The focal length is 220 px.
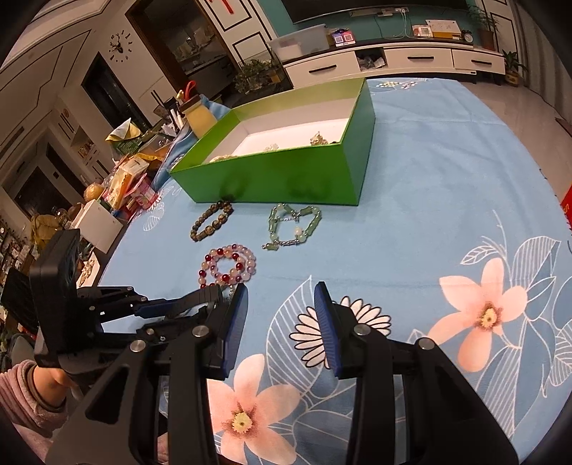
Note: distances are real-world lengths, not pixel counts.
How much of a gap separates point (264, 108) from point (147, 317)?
393 mm

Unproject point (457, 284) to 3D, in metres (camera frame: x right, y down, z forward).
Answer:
(0.135, 0.040, 0.127)

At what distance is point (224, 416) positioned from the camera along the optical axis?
13.4 cm

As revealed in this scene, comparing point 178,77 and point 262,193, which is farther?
point 178,77

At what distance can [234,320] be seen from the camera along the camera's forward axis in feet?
0.28

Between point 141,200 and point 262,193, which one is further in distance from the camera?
point 141,200

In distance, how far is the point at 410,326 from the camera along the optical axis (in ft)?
0.42

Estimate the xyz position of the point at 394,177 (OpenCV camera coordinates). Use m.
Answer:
(0.123, -0.061, 0.216)

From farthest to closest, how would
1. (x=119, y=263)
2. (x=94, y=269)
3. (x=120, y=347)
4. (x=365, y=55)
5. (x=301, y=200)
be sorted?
(x=365, y=55) > (x=94, y=269) > (x=119, y=263) > (x=301, y=200) > (x=120, y=347)

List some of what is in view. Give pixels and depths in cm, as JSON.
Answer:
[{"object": "green box", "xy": [286, 175], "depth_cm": 21.8}, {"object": "blue flower table", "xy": [447, 172], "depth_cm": 18.8}]

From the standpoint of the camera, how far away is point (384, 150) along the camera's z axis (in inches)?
9.79

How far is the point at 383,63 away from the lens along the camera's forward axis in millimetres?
1256

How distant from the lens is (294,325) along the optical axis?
16.9 centimetres

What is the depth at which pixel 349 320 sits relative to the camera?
0.09m

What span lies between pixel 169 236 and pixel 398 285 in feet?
1.10

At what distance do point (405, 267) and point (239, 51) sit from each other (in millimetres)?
2387

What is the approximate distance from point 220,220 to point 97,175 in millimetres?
4657

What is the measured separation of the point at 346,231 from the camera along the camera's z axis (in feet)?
0.67
